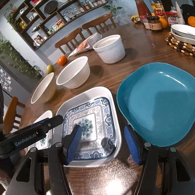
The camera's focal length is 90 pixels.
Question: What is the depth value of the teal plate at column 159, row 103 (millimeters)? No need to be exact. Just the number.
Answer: 117

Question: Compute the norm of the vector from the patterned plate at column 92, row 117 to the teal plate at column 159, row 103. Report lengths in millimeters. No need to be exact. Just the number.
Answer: 121

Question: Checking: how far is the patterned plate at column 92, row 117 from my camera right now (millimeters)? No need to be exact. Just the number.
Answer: 171

